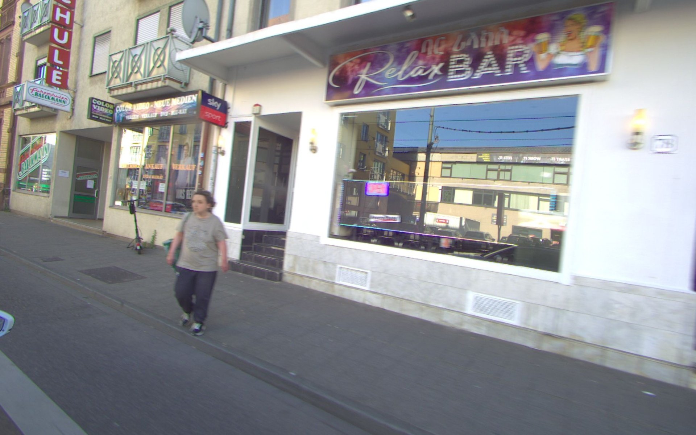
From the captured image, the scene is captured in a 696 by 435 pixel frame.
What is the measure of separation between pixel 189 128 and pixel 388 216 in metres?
6.58

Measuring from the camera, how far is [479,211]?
4.85 m

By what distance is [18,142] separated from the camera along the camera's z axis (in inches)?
607

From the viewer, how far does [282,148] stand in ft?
26.7

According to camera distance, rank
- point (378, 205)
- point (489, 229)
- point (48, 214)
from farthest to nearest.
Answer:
point (48, 214)
point (378, 205)
point (489, 229)

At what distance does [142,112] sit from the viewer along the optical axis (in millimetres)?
9469

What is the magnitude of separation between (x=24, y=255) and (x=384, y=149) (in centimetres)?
836

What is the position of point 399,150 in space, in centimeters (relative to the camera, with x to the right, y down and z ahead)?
(131, -193, 938)

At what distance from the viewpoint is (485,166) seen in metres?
9.98

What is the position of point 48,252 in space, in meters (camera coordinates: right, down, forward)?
(-6.80, 0.54, 8.08)

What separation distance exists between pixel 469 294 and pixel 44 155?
54.1ft

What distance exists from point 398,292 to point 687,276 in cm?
326

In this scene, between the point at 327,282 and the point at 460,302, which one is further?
the point at 327,282

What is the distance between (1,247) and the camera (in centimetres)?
813

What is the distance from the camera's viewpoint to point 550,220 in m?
4.42

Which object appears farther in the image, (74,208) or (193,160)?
(74,208)

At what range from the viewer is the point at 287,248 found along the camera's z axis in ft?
21.8

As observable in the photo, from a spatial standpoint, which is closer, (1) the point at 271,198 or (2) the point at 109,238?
(1) the point at 271,198

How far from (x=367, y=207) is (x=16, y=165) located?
17685 millimetres

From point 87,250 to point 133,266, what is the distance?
2315mm

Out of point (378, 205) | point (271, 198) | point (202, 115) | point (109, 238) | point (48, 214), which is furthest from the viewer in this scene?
point (48, 214)

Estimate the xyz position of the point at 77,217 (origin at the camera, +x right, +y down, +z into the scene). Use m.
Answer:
(-10.41, -0.37, 13.68)

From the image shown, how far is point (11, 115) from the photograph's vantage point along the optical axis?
15518mm
